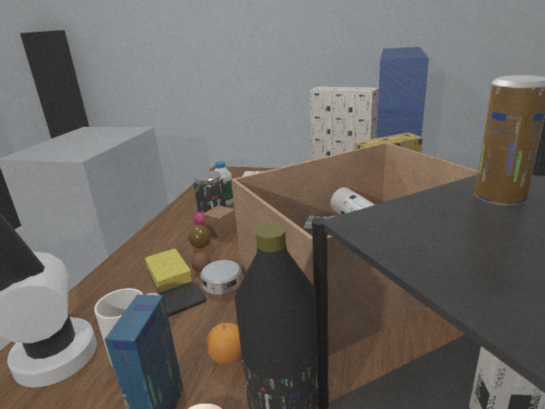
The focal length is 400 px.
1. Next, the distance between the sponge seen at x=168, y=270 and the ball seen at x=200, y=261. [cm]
7.1 cm
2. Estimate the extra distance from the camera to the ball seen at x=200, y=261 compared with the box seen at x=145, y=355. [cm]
38.9 cm
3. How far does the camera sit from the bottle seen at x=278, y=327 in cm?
40.0 cm
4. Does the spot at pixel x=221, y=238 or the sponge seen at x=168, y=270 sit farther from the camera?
the spot at pixel x=221, y=238
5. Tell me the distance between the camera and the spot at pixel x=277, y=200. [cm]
86.4 cm
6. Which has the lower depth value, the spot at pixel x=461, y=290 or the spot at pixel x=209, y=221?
the spot at pixel x=461, y=290
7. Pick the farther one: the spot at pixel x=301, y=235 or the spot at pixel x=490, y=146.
the spot at pixel x=301, y=235
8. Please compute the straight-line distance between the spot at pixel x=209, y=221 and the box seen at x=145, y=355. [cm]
55.7 cm
